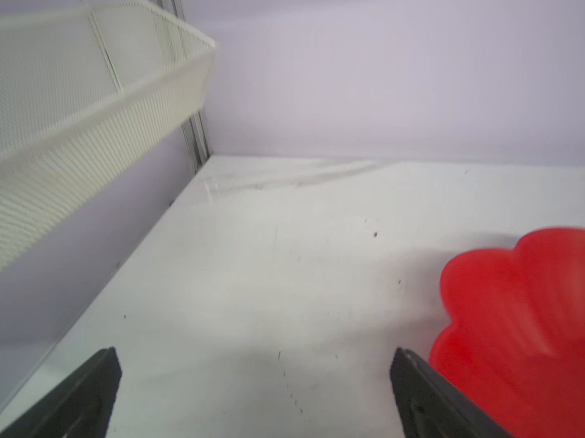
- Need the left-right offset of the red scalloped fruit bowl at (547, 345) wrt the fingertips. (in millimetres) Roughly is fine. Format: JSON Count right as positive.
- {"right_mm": 206}
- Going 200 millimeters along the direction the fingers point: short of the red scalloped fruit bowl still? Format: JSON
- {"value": false}
